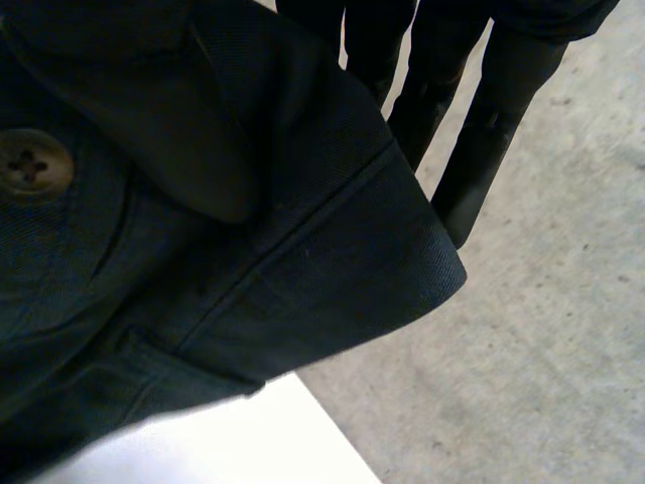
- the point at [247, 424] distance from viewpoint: 20.6 inches
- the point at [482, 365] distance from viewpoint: 22.1 inches
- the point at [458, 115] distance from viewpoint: 23.4 inches
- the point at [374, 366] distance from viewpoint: 24.3 inches
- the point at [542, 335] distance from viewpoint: 21.1 inches
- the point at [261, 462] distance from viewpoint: 19.6 inches
